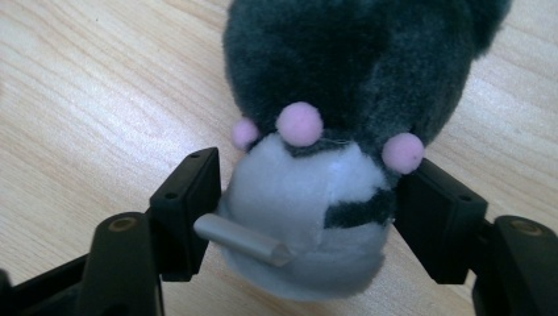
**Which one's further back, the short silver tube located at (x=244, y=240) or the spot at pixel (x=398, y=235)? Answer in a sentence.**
I think the spot at pixel (x=398, y=235).

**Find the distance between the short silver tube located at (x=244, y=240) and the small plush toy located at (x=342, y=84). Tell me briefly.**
approx 3.9 cm

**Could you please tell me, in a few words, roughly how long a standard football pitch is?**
About 105 metres

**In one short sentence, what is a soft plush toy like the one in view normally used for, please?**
It is normally used for play, cuddling or decoration.

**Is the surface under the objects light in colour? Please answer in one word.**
Yes

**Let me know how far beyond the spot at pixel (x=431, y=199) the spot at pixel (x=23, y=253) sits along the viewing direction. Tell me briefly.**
6.0 cm behind.

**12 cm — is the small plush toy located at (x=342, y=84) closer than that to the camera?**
yes

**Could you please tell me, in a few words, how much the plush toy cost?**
I can't tell from the photo.

